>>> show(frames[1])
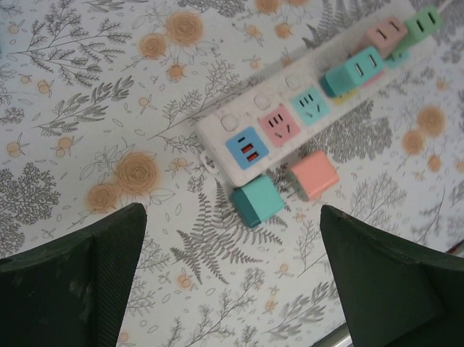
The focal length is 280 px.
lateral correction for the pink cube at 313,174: 8.6 centimetres right.
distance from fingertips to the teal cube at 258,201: 14.1 centimetres.
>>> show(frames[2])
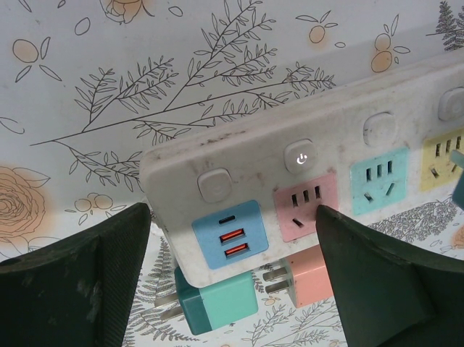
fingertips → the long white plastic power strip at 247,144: 4.0 centimetres.
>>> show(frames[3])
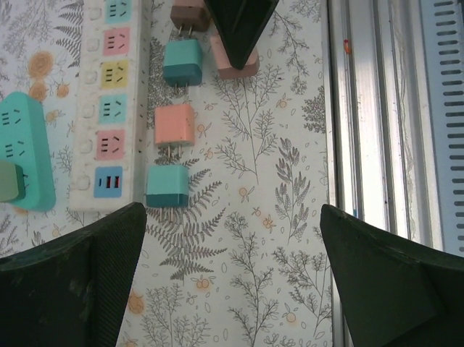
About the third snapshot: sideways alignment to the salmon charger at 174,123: 6.3 centimetres left.
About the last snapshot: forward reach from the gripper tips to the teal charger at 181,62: 21.7 centimetres.
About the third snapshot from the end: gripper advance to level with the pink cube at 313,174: 11.1 centimetres.
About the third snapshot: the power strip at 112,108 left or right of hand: Left.
